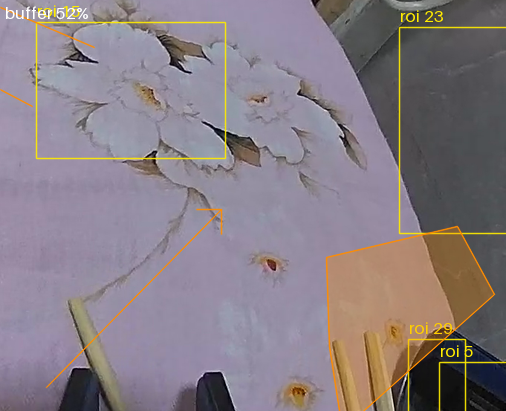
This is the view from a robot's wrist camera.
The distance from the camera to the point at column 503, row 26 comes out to 66.3 cm.
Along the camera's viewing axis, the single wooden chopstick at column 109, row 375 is 11.6 cm out.
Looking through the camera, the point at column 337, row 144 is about 26.7 cm away.
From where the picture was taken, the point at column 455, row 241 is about 70.9 cm away.
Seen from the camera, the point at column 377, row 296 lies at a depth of 20.5 cm.
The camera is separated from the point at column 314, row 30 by 35.6 cm.
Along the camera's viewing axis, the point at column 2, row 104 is 15.3 cm out.
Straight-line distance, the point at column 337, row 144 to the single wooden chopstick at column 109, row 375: 19.4 cm.
